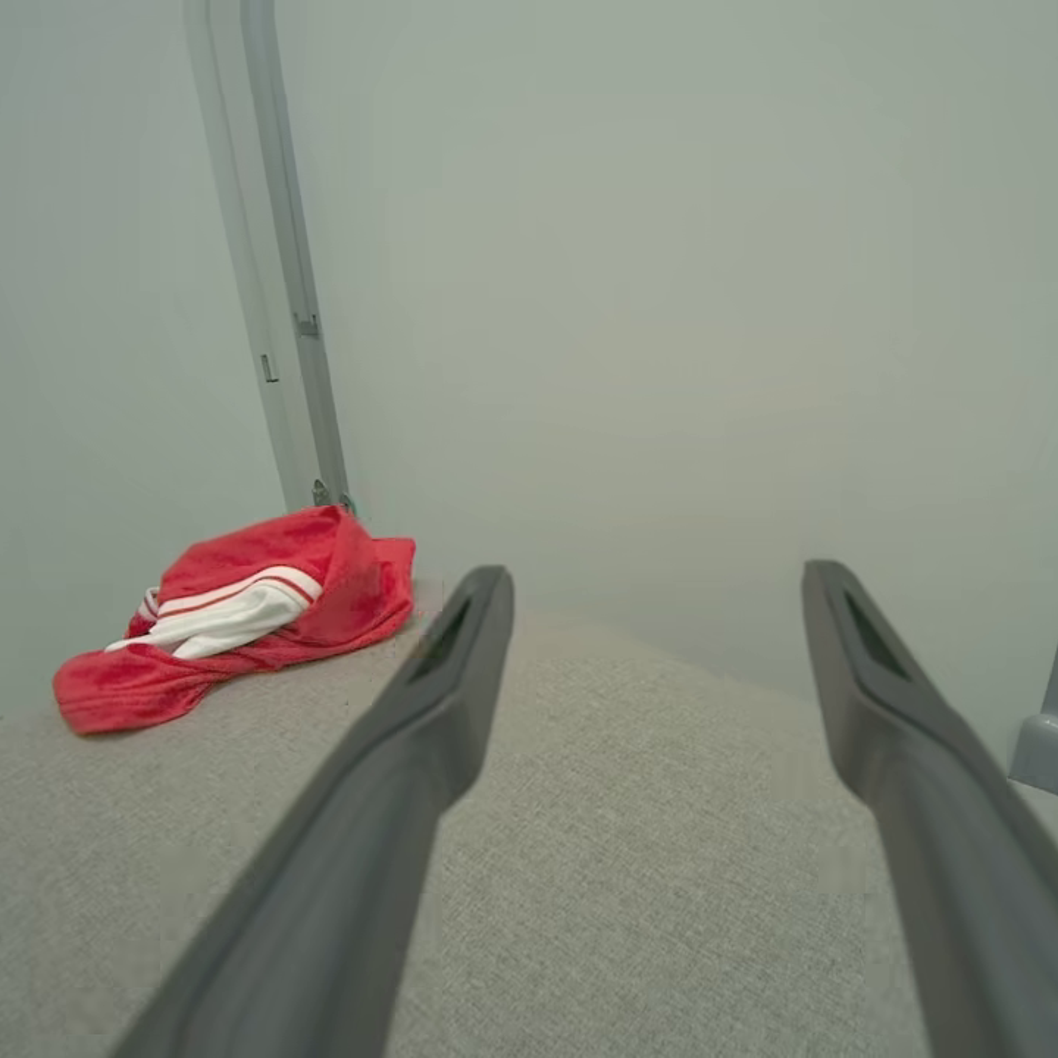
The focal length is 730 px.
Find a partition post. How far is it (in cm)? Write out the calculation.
Pixel: (278, 293)
Edge pixels: (235, 259), (307, 248)
Size in the image = sqrt((307 - 235)^2 + (259 - 248)^2) = 73 px
True size ≈ 9.5 cm
Depth = focal length * true size / size in the image = 730 * 9.5 / 73 = 95.0 cm
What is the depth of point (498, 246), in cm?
78.8
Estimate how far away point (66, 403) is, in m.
0.776
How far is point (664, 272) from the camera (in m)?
0.680
